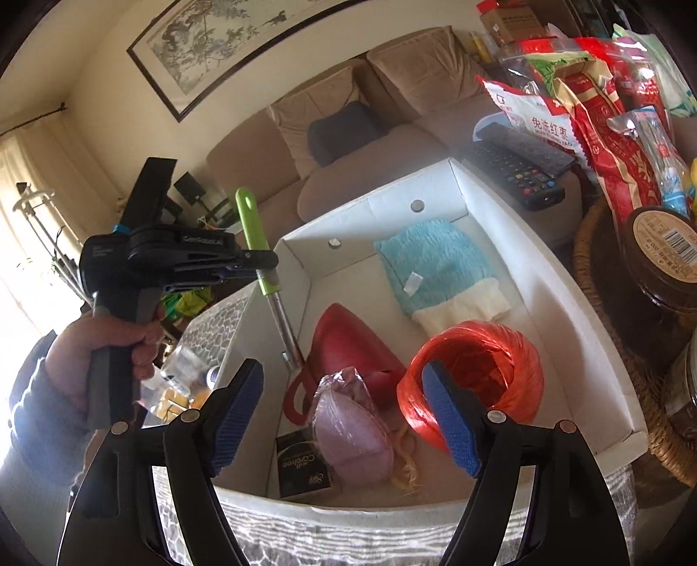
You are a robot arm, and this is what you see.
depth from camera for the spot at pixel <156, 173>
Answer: 16.0cm
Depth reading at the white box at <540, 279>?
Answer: 16.5cm
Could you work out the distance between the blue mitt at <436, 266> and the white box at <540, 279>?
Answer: 16.2cm
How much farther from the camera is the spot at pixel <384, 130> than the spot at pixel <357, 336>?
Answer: 87.0cm
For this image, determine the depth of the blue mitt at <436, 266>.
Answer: 32.2cm
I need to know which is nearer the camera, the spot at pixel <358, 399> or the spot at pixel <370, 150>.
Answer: The spot at pixel <358, 399>
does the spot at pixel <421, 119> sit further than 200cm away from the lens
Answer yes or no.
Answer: No
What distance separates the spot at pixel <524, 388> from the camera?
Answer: 11.4cm
